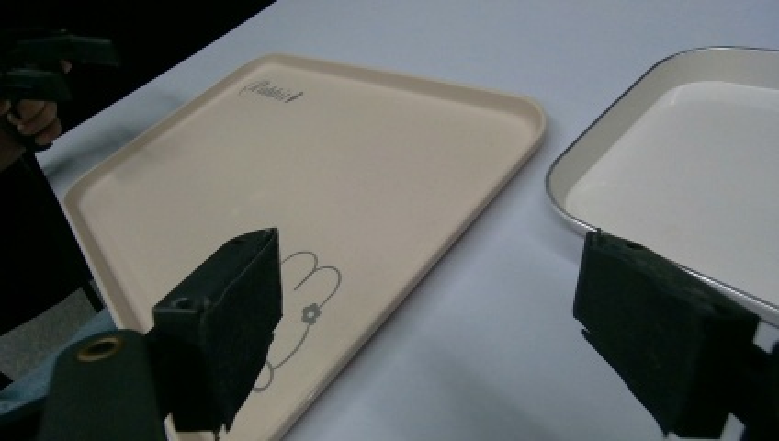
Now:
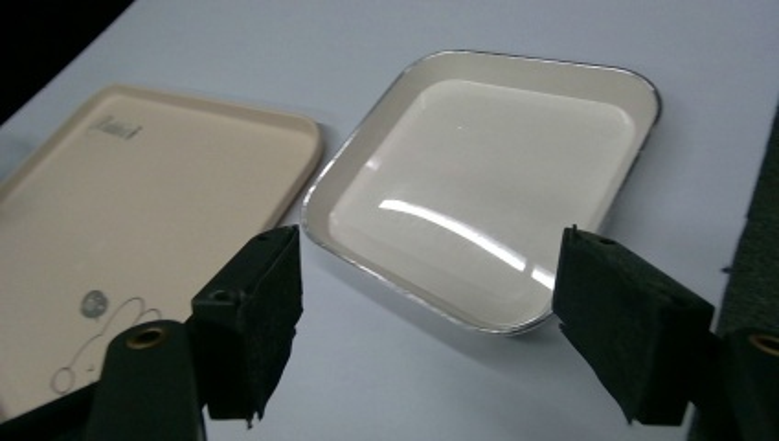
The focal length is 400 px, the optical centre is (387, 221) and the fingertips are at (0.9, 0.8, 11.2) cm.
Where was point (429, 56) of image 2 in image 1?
[691, 50]
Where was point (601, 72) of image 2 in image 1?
out of view
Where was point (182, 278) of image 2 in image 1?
[364, 239]
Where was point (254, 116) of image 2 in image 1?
[452, 94]
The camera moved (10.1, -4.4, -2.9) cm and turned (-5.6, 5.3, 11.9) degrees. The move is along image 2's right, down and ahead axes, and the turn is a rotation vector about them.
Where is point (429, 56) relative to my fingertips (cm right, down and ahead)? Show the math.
Match in image 1: (691, 50)
Lens distortion: small
With the camera's turn undone = (691, 50) rotated by (5.6, -5.3, -11.9) degrees = (606, -42)
Disparity in x = 606 − 429 = 177 px
Pixels from centre = 606 − 387 = 219 px
Depth = (focal length × move right − pixels from centre × move ahead) ÷ disparity = (400 × 10.1 − 219 × (-2.9)) ÷ 177 = (4040 − (-635.1)) ÷ 177 = 4675.1 ÷ 177 = 26.4 cm
Right of the camera = (x − centre x) × depth ÷ focal length = (429 − 387) × 26.4 ÷ 400 = 2.8 cm
Down from the camera = (y − centre y) × depth ÷ focal length = (56 − 221) × 26.4 ÷ 400 = -10.9 cm
Offset = (right, down, depth) − fingertips = (2.8, -10.9, 26.4) − (0.9, 0.8, 11.2) = (1.9, -11.7, 15.2) cm
Between the fingers? no
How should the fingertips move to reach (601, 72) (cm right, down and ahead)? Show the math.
Match in image 1: out of view, so can't triangulate
Estimated depth ≈ 20.4 cm
Right of the camera = (x − centre x) × depth ÷ focal length = (601 − 387) × 20.4 ÷ 400 = 10.9 cm
Down from the camera = (y − centre y) × depth ÷ focal length = (72 − 221) × 20.4 ÷ 400 = -7.6 cm
Offset = (right, down, depth) − fingertips = (10.9, -7.6, 20.4) − (0.9, 0.8, 11.2) = (10.0, -8.4, 9.2) cm
Between the fingers? no
